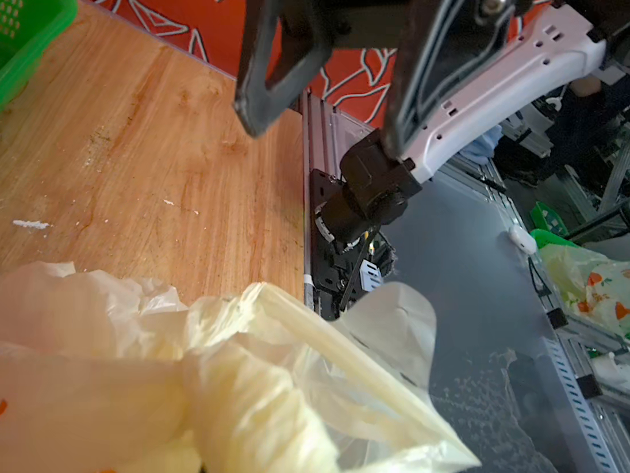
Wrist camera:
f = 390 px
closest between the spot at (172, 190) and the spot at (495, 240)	spot at (172, 190)
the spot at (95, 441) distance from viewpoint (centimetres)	8
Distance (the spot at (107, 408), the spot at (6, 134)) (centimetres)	37
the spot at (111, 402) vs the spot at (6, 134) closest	spot at (111, 402)
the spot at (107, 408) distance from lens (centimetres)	11
